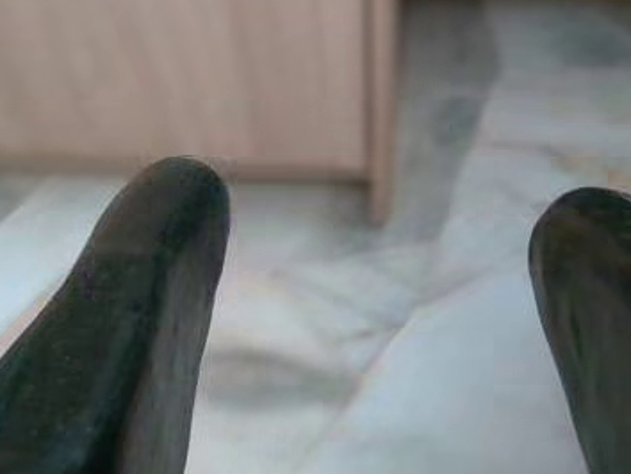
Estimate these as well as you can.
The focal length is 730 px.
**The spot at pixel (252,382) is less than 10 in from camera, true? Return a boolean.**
False

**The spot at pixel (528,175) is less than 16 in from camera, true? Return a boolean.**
False

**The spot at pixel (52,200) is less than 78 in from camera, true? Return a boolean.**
True

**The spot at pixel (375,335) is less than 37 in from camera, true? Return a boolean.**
True

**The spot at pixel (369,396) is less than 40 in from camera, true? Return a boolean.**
True

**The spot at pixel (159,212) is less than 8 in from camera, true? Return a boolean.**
True

